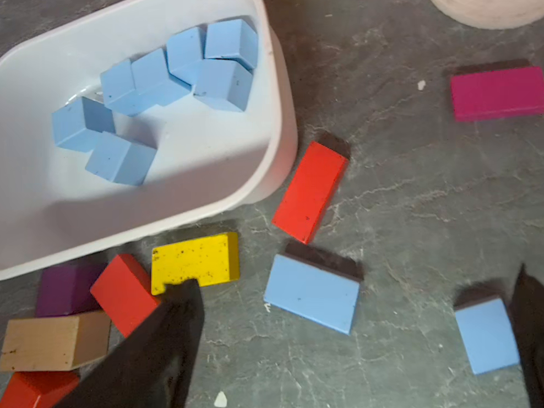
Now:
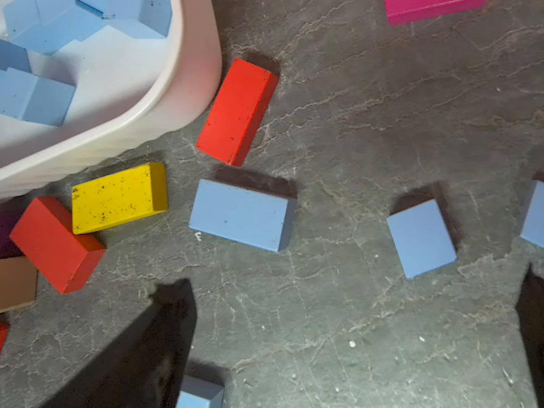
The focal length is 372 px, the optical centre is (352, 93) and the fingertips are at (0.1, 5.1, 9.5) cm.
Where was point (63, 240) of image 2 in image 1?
[141, 300]
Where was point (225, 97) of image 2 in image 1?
[300, 176]
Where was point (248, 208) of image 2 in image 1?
[321, 288]
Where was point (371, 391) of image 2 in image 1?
out of view
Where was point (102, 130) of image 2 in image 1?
[212, 209]
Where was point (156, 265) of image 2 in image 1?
[226, 331]
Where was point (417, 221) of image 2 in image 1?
[484, 317]
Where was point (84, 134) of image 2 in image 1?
[189, 214]
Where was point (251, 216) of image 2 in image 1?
[325, 296]
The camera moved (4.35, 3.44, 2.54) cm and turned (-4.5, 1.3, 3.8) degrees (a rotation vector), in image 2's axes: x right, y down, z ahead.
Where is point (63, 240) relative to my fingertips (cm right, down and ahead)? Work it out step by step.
Match in image 1: (141, 300)
Lens distortion: small
Corrected for the turn = (141, 300) rotated by (4.5, -1.3, -3.8) degrees = (152, 279)
Disparity in x = 152 − 63 = 89 px
Pixels from centre = 152 − 352 = -200 px
Depth = (focal length × move right − pixels from centre × move ahead) / disparity = (372 × 4.35 − (-200) × 2.54) / 89 = (1618.2 − (-508)) / 89 = 2126.2 / 89 = 23.9 cm
Right of the camera ≈ -18.6 cm
Down from the camera ≈ 8.9 cm
Offset = (right, down, depth) − fingertips = (-18.6, 8.9, 23.9) − (0.1, 5.1, 9.5) = (-18.7, 3.8, 14.4) cm
Is that point where the fingertips would close? no
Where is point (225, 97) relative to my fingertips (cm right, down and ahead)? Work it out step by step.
Match in image 1: (300, 176)
Lens distortion: small
Corrected for the turn = (300, 176) rotated by (4.5, -1.3, -3.8) degrees = (297, 150)
Disparity in x = 297 − 225 = 72 px
Pixels from centre = 297 − 352 = -55 px
Depth = (focal length × move right − pixels from centre × move ahead) / disparity = (372 × 4.35 − (-55) × 2.54) / 72 = (1618.2 − (-139.7)) / 72 = 1757.9 / 72 = 24.4 cm
Right of the camera = (x − centre x) × depth / focal length = (225 − 352) × 24.4 / 372 = -8.3 cm
Down from the camera = (y − centre y) × depth / focal length = (97 − 93) × 24.4 / 372 = 0.3 cm
Offset = (right, down, depth) − fingertips = (-8.3, 0.3, 24.4) − (0.1, 5.1, 9.5) = (-8.4, -4.8, 14.9) cm
Is that point where the fingertips would close? no
